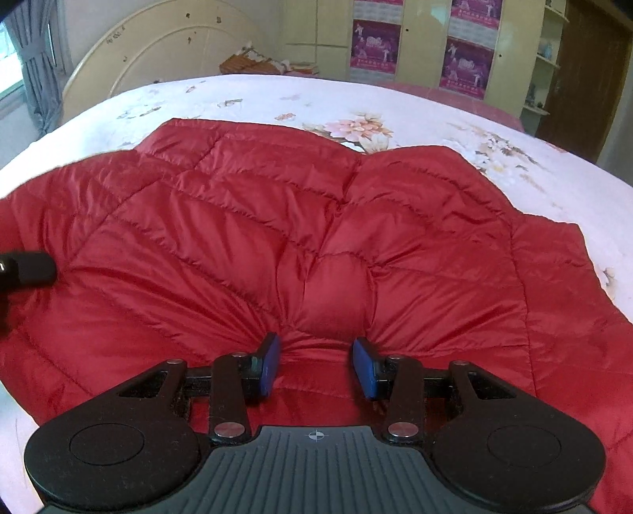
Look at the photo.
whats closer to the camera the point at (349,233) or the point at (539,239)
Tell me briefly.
Going with the point at (349,233).
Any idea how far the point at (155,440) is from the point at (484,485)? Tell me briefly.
Close to 6.6 centimetres.
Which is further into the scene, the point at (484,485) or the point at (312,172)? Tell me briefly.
The point at (312,172) lies farther out.
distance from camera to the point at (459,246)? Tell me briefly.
I'd estimate 18.6 centimetres.
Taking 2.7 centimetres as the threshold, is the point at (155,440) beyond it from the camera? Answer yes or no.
yes
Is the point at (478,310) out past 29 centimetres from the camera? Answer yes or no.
no
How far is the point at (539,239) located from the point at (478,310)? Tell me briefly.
Roughly 12.9 centimetres in a straight line.
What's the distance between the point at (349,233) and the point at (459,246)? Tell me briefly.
7.9 centimetres
